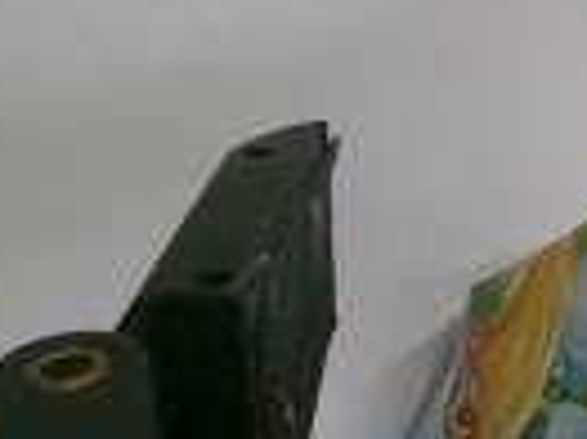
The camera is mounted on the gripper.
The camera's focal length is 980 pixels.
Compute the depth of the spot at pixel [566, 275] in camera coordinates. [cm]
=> About 18.0 centimeters.
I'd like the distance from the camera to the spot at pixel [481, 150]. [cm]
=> About 26.9 centimeters.
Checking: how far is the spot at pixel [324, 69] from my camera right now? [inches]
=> About 10.2 inches.
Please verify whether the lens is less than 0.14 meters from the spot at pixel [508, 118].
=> No.
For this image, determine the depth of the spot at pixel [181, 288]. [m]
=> About 0.079 meters.
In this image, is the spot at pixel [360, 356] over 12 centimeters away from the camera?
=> Yes.
